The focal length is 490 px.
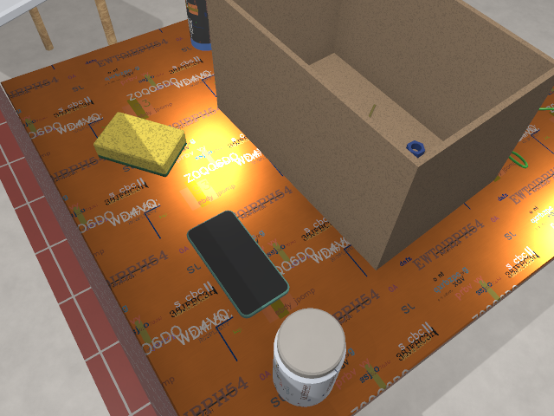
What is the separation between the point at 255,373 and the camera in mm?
579

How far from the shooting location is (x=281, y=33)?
0.78 meters

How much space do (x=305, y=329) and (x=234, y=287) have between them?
6.72 inches

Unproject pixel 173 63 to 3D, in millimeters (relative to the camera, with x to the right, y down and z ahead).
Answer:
(-183, -255, 882)

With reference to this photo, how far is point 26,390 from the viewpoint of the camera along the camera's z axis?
3.793 feet

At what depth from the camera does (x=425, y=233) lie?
27.26 inches

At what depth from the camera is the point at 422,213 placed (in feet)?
2.00

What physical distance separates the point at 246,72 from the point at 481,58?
31.9cm

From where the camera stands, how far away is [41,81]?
2.780 ft

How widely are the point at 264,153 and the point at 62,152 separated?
30.3 cm

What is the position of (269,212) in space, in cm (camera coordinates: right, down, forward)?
(-1.0, 0.7, 70.7)

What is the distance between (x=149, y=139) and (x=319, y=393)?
43.9cm

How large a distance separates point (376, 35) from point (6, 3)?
0.94 m

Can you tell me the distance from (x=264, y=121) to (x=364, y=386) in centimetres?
37.9

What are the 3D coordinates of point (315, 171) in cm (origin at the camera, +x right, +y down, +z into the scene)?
(5.2, -4.9, 65.5)

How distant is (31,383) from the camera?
1.17 metres

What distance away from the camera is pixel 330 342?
47.6 centimetres

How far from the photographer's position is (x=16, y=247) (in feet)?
4.48
